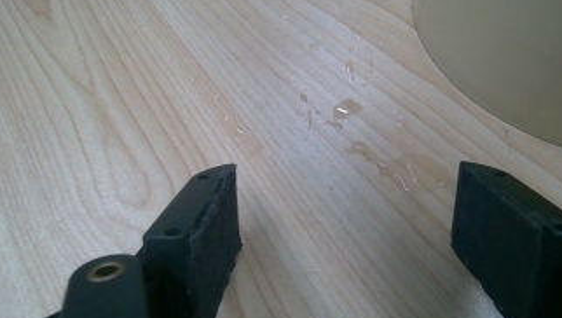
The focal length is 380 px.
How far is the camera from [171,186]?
0.388ft

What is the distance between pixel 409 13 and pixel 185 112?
98mm

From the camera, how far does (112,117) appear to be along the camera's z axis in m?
0.135

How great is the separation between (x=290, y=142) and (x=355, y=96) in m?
0.029

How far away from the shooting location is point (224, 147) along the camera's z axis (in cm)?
12.4

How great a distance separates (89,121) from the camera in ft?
0.441

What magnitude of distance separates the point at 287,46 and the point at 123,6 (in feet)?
0.246

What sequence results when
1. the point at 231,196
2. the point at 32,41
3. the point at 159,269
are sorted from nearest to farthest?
the point at 159,269 < the point at 231,196 < the point at 32,41

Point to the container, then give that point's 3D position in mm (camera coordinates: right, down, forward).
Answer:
(555, 39), at (72, -31, 93)

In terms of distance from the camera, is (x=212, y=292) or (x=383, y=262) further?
(x=383, y=262)

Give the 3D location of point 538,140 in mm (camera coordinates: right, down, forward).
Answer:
(84, -6, 116)

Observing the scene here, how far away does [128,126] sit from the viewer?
0.132m

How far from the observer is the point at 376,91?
132 millimetres

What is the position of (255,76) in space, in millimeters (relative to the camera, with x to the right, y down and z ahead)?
(-9, -30, 140)

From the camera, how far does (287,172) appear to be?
0.118 m

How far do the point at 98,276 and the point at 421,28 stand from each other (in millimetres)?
134

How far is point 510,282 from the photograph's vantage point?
66 mm

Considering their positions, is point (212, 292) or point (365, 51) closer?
point (212, 292)
